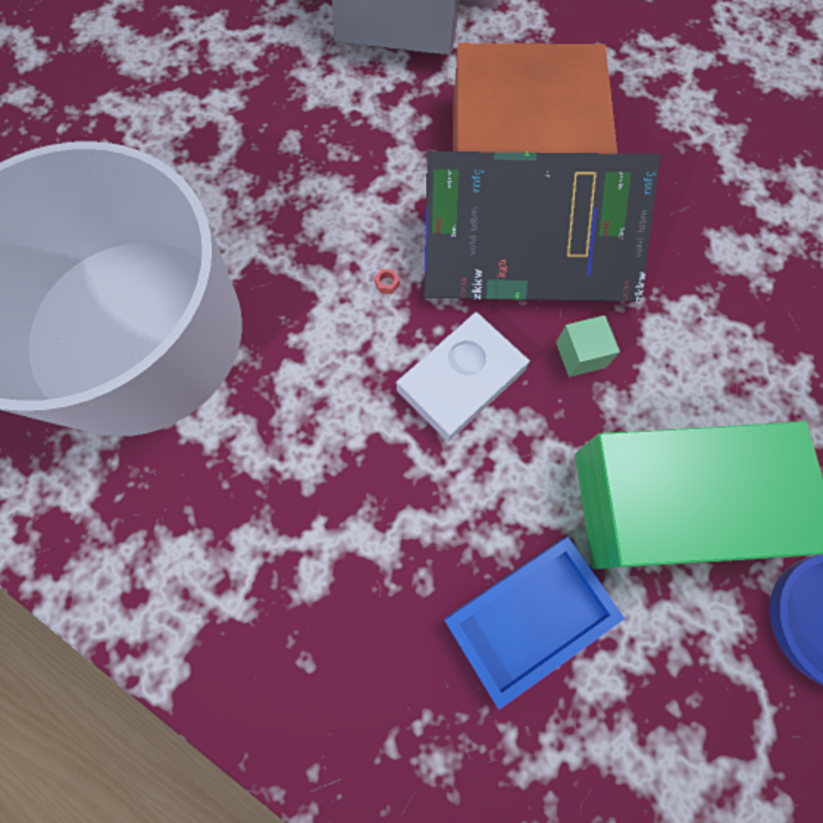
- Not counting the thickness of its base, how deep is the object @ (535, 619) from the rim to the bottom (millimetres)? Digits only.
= 8
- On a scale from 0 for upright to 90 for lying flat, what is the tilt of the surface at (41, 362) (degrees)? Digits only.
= 90
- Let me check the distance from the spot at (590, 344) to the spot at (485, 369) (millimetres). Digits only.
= 56
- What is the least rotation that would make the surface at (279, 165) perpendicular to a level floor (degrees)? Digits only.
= 90
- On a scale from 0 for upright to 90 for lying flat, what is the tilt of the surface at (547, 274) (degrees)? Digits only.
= 56
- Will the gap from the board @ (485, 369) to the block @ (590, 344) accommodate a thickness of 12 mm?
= Yep.
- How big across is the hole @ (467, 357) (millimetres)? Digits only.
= 20
